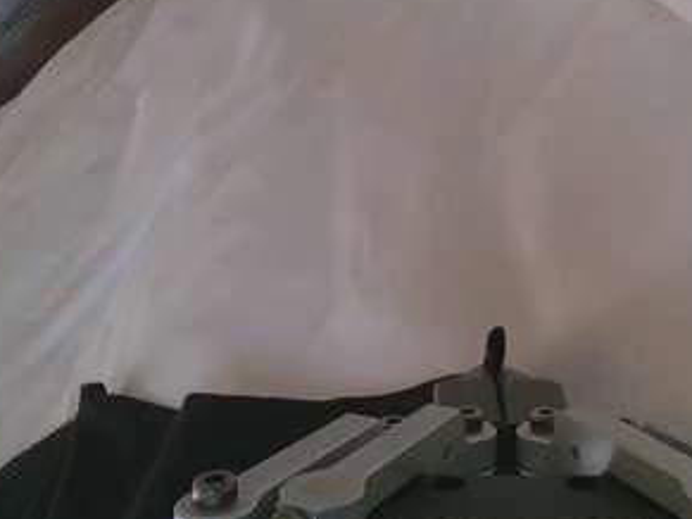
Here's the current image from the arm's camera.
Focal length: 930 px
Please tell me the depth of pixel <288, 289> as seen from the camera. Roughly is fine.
Roughly 31 centimeters.
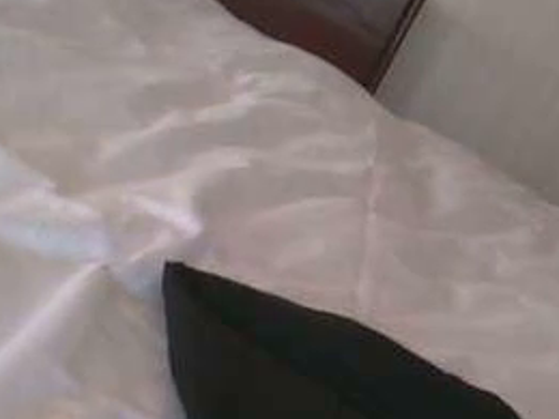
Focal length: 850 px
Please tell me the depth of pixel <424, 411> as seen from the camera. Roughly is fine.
Roughly 43 centimeters.
